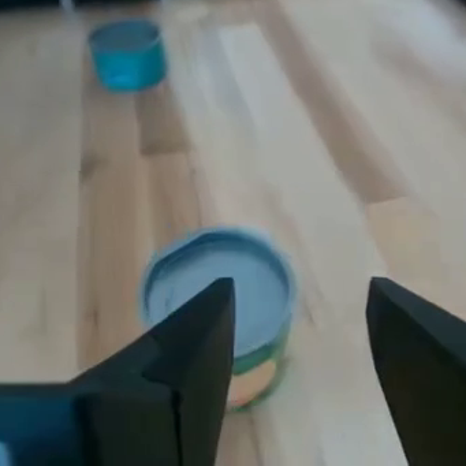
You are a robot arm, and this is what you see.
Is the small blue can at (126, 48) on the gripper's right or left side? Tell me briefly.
Looks like left.

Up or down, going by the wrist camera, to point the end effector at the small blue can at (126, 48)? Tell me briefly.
Needs to go up.

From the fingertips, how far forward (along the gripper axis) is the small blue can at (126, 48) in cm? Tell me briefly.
About 30.4cm, forward only.

